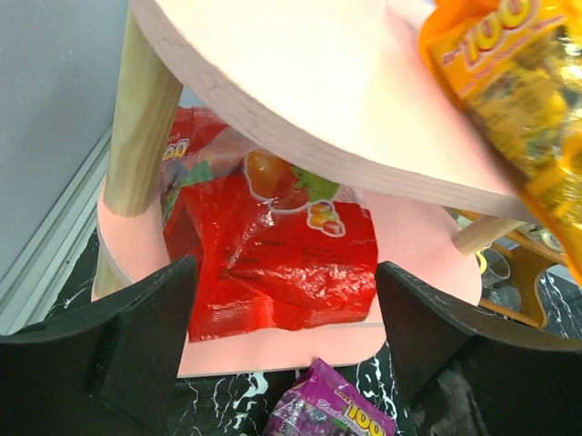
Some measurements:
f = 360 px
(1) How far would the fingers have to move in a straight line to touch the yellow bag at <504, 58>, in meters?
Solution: 0.130
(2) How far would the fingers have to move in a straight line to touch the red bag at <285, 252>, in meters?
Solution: 0.076
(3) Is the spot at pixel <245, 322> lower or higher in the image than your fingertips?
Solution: lower
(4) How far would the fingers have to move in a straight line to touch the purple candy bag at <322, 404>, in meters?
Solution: 0.283
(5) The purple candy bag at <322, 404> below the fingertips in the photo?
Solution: yes
